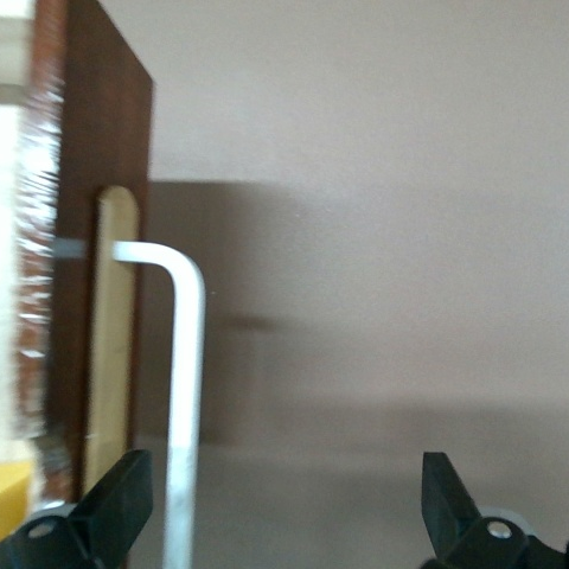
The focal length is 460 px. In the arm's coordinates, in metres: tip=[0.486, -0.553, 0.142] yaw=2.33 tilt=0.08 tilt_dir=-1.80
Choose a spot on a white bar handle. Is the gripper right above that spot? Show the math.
White bar handle: at (184, 272)
Where the gripper would land: (312, 376)
Offset right in the image ≈ -0.036 m
Offset up in the image ≈ 0.070 m
Image right, in the arm's axes = (cos(yaw), sin(yaw)) = (cos(2.33), sin(2.33)) = (-0.688, 0.725)
Image up, in the arm's axes = (-sin(yaw), cos(yaw)) = (-0.725, -0.688)
Move = offset right · image right + offset up · image up = -0.036 · (-0.688, 0.725) + 0.070 · (-0.725, -0.688) = (-0.026, -0.074) m
Goal = tip + move = (0.486, -0.553) + (-0.026, -0.074) = (0.460, -0.627) m
Distance to move = √((-0.026)² + (-0.074)²) = 0.078 m
Lined up (within 0.02 m)? 0.078 ≥ 0.02, so no
